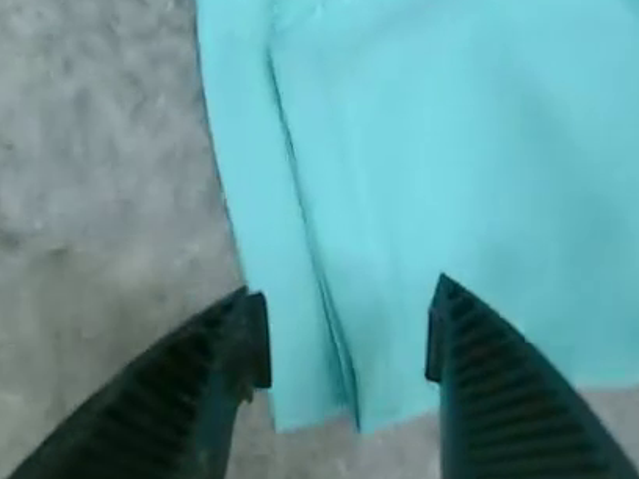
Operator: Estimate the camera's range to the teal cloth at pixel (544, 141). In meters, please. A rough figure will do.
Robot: 0.16 m
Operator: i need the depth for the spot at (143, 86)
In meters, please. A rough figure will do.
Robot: 0.14 m
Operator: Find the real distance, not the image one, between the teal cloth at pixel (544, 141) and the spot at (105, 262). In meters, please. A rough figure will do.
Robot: 0.10 m
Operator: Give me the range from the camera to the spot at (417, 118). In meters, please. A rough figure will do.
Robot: 0.15 m
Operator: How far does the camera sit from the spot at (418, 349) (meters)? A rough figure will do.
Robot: 0.17 m
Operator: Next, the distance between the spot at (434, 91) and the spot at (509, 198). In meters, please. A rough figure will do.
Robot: 0.03 m
